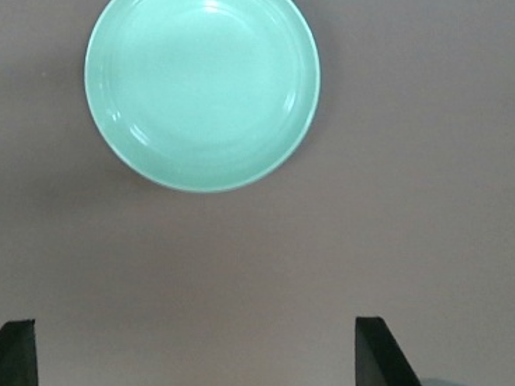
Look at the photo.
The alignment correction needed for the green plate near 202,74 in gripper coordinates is 1.2 cm left and 7.2 cm up.
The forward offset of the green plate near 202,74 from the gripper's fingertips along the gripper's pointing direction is 32.4 cm.
